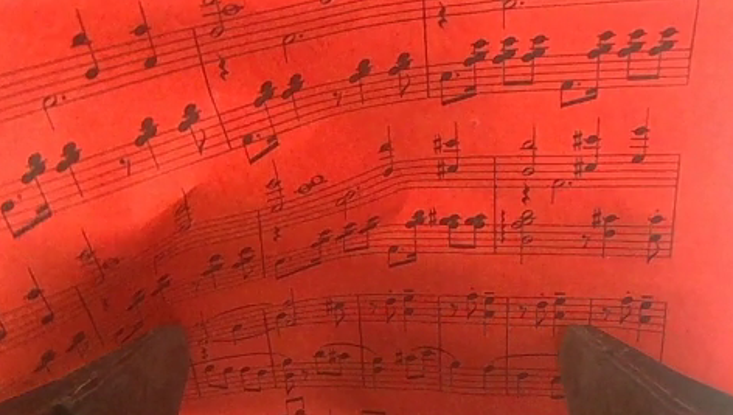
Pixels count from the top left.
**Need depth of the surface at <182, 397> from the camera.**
6.3 inches

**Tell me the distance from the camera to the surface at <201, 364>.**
6.1 inches

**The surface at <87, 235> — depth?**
5.1 inches

